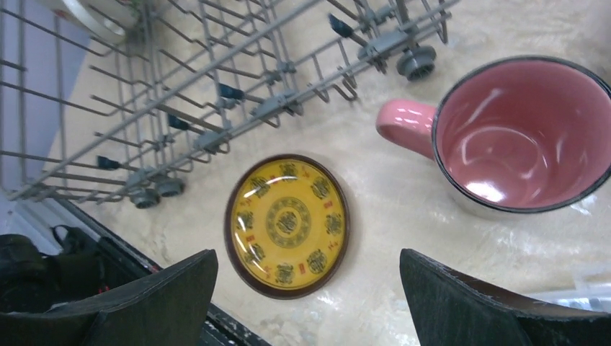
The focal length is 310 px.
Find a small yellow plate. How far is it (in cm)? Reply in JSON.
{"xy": [287, 218], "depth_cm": 34.4}
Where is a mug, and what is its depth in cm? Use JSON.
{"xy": [552, 102], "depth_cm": 17.6}
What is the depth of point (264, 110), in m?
0.289
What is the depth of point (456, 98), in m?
0.185
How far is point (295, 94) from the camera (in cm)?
27.8
